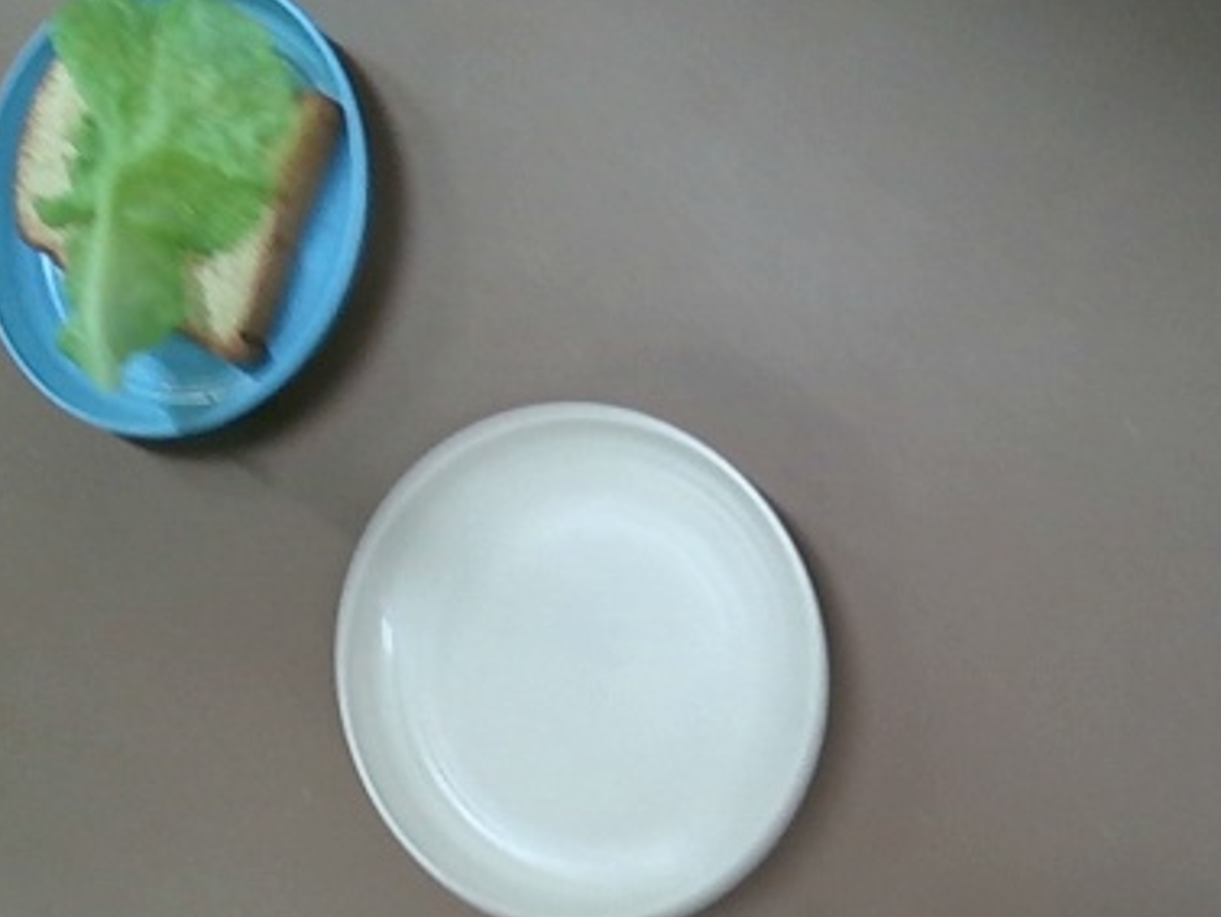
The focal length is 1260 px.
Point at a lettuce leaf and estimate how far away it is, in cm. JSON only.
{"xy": [189, 92], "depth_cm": 50.1}
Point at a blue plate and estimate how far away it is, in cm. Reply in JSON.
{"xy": [182, 390], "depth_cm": 54.0}
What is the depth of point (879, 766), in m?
0.468
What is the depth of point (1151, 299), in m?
0.438
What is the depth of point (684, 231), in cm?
48.8
